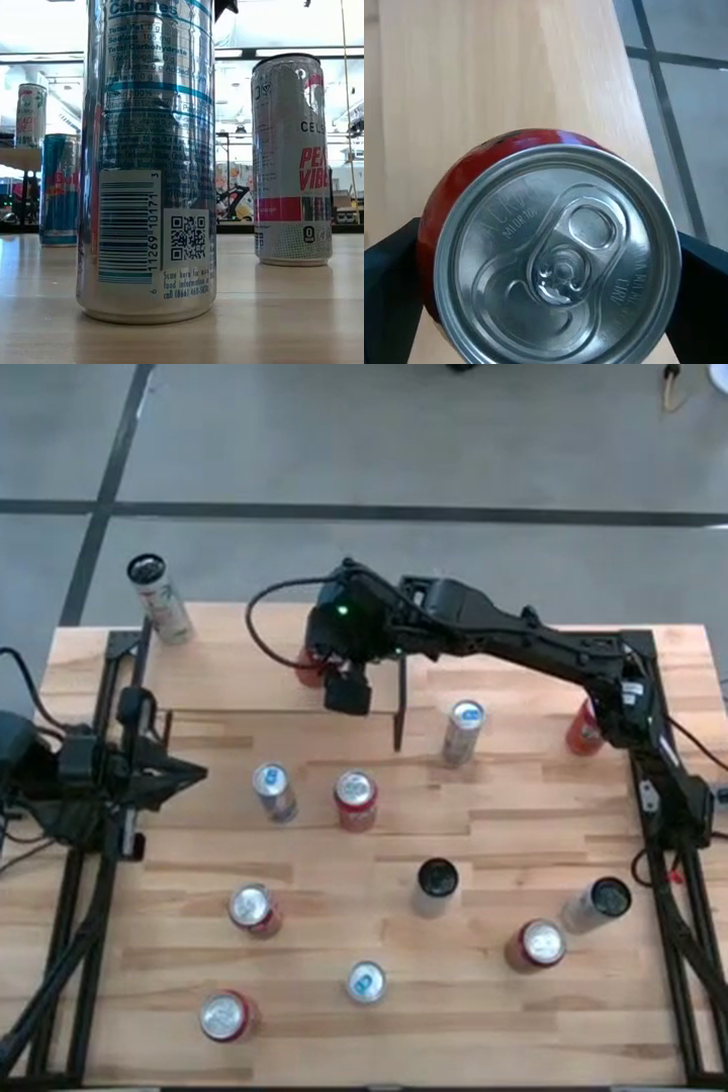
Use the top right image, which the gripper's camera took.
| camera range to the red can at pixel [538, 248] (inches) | 3 |
